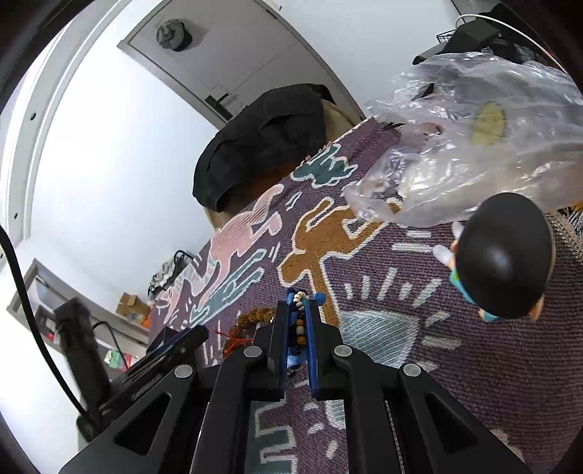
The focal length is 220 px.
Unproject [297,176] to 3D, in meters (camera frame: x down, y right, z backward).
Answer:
(-0.132, 0.005, -0.382)

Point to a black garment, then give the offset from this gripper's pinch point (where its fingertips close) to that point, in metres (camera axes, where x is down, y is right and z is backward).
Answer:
(262, 142), offset (-0.335, -0.090, -0.435)

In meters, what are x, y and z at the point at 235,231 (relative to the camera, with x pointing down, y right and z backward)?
(-0.039, -0.119, -0.438)

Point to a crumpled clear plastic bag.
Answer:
(473,145)

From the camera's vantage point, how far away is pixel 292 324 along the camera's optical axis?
115mm

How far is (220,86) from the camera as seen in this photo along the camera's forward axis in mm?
1147

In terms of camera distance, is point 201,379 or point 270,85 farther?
point 270,85

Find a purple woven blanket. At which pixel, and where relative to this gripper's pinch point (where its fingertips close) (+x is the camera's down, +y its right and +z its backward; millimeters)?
(400, 291), offset (-2, 89, -44)

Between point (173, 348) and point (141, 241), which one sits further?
point (141, 241)

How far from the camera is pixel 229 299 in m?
0.341

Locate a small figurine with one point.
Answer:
[504, 259]

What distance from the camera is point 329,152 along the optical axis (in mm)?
361

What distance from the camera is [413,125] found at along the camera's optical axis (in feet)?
0.598

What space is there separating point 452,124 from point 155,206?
1951 mm

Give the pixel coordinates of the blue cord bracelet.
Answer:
(299, 330)

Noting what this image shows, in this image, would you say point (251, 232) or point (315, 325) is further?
point (251, 232)

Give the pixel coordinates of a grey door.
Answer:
[233, 54]

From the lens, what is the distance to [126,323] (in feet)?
6.920

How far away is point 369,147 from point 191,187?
158.8 centimetres

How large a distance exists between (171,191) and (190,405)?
1835 millimetres

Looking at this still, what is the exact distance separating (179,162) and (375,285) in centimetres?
168.9

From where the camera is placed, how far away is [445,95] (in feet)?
0.479

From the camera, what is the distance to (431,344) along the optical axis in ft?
0.431
